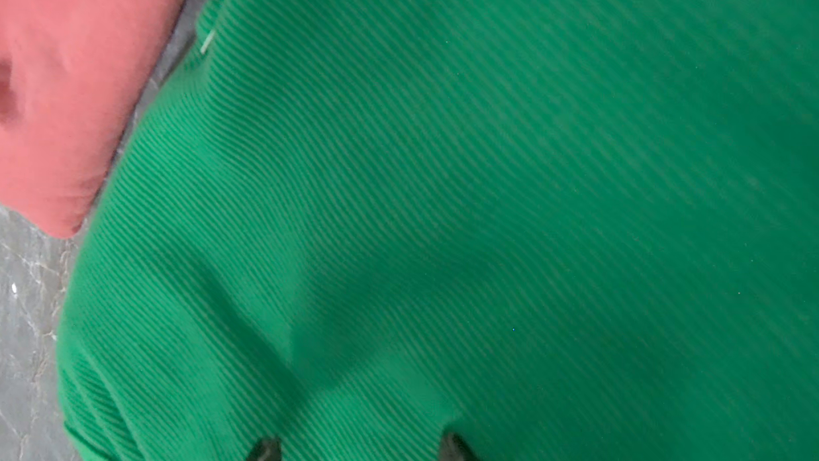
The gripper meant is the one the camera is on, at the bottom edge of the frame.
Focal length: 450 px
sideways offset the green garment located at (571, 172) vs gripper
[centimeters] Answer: Right: 3.3cm
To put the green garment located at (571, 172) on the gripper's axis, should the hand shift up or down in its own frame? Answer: Up
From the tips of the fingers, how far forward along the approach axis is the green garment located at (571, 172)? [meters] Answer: 0.006m
